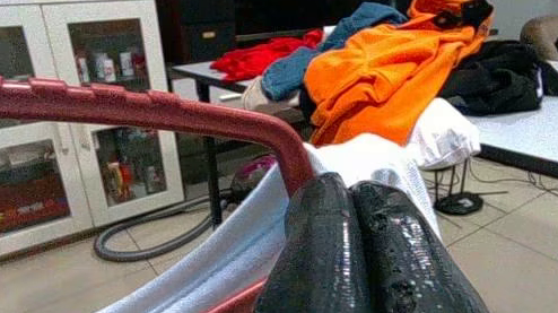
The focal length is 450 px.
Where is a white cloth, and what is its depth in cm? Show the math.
Position in the image: (443, 139)
Edges: (418, 121), (464, 161)
Span in the image = sqrt((464 - 418)^2 + (161 - 121)^2) = 61 px
True span: about 8.3 cm
Depth = focal length * true span / span in the image = 450 * 8.3 / 61 = 61.2 cm
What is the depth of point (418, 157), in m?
0.622
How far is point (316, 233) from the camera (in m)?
0.068
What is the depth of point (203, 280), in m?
0.155
